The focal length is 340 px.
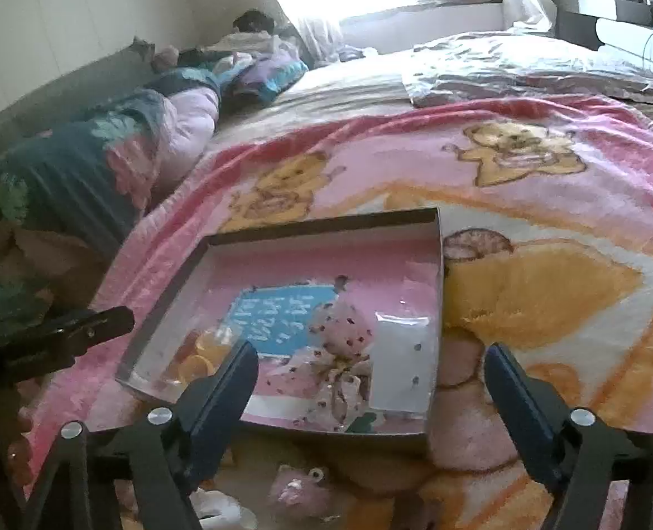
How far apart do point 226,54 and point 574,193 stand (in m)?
2.110

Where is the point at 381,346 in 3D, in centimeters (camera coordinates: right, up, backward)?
(3.7, -5.7, -23.1)

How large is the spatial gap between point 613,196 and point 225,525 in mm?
483

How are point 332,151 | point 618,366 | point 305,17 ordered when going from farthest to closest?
point 305,17
point 332,151
point 618,366

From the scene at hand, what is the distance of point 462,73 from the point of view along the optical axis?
760mm

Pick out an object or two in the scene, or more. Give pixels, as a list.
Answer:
- wide bed [352,76]

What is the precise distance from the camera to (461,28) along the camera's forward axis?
2.021 meters

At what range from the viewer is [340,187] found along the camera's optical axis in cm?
48.8

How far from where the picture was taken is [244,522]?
0.171m

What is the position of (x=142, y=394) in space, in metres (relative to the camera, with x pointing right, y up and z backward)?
(-0.172, -0.118, -0.267)

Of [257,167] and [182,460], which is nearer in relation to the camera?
[182,460]

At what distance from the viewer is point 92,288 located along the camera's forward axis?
1.922 feet

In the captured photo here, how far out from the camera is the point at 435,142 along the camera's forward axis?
1.651 feet

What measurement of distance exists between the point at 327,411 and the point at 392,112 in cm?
67.0

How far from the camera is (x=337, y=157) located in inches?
22.32

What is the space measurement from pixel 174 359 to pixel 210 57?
2.056m

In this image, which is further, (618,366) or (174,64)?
(174,64)

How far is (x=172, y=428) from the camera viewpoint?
0.077 meters
